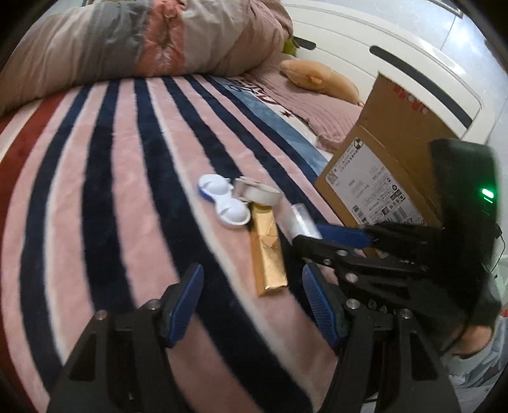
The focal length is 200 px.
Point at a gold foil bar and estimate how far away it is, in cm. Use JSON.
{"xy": [267, 253], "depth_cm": 14.7}
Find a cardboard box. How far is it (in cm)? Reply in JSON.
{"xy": [378, 177], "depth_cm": 17.8}
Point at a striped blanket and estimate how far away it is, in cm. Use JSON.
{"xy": [104, 215], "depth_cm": 12.2}
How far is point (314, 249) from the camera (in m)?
0.14
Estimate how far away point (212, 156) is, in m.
0.22
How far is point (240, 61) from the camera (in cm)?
46.3
